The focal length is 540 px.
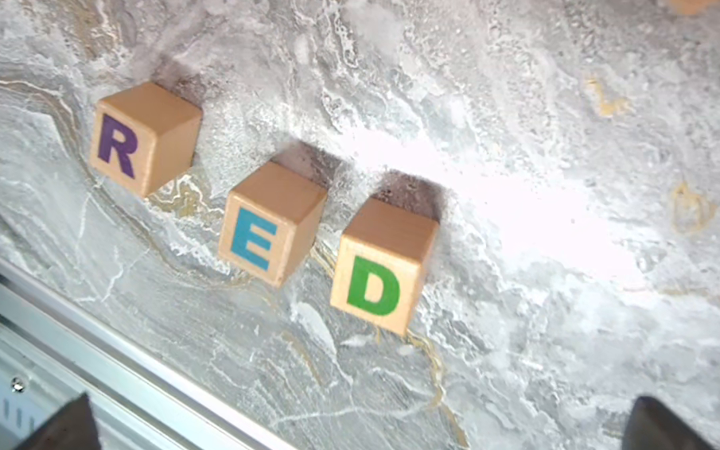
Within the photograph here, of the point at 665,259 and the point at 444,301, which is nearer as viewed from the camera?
the point at 665,259

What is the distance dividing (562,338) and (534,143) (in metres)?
0.072

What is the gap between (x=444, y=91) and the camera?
0.184 meters

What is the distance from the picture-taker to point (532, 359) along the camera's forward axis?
0.721ft

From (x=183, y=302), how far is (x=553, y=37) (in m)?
0.209

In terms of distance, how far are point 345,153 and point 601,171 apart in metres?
0.091

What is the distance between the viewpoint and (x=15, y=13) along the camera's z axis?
0.776 ft

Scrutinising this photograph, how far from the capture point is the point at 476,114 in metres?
0.184

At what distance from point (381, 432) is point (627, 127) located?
16.8 centimetres

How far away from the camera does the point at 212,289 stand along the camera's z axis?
26.6cm

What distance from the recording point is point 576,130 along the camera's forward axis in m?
0.175

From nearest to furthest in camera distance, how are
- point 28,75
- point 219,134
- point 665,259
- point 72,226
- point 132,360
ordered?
point 665,259
point 219,134
point 28,75
point 72,226
point 132,360

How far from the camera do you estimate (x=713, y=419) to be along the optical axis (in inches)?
8.04

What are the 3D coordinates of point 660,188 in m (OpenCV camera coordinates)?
(0.097, -0.012, 0.174)

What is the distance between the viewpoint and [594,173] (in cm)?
17.9

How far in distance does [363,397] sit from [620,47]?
0.177 metres

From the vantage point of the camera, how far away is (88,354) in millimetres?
325

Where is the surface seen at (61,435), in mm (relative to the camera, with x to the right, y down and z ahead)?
(-49, 31, 94)

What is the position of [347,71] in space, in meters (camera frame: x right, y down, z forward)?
(-0.004, -0.054, 0.193)

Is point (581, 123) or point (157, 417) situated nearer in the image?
point (581, 123)

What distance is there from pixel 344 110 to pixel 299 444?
0.168 meters

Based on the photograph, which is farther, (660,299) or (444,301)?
(444,301)

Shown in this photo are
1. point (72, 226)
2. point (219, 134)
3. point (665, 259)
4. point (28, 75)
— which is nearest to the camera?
point (665, 259)
